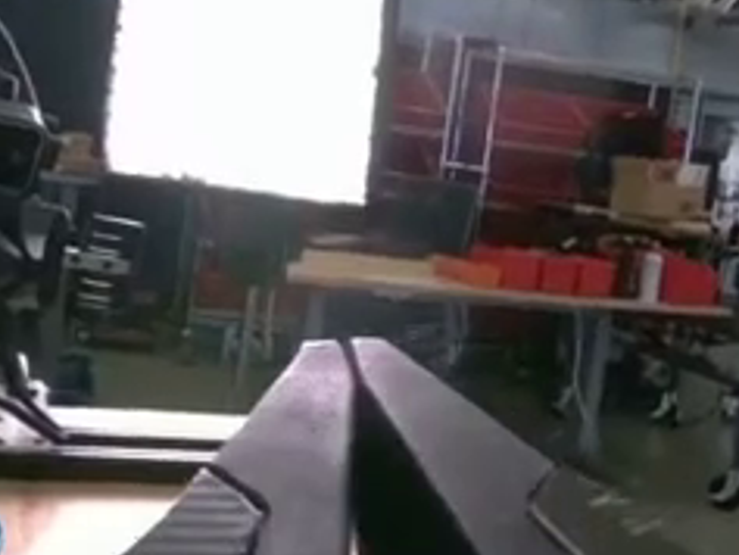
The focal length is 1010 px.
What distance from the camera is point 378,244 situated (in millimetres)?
2733

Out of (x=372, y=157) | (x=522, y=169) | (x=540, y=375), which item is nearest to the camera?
(x=372, y=157)

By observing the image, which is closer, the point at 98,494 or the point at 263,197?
the point at 98,494

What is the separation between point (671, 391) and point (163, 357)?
2076 mm

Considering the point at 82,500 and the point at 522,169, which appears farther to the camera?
the point at 522,169

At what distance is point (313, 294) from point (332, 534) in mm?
2530

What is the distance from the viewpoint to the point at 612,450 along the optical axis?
4056mm

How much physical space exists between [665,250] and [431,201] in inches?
23.97

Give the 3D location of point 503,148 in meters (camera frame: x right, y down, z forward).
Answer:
(0.404, -0.408, 3.203)

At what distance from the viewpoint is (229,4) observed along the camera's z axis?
1.71 m

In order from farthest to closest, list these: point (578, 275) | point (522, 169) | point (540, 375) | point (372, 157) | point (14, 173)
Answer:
point (540, 375), point (522, 169), point (578, 275), point (372, 157), point (14, 173)

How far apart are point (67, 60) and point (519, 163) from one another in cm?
153.6

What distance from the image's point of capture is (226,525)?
0.217 ft

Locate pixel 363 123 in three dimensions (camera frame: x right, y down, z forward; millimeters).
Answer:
(-16, -266, 1734)

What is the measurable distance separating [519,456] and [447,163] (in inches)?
123.11

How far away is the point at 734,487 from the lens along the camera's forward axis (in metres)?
3.63

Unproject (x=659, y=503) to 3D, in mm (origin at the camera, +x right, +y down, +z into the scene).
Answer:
(945, 745, 3566)

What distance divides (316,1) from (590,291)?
44.82 inches

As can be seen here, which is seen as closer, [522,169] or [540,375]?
[522,169]

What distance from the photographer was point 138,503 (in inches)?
28.59

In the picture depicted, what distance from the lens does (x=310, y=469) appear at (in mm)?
75

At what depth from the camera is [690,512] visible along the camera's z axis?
351.5cm

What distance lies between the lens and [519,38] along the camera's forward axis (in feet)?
11.83
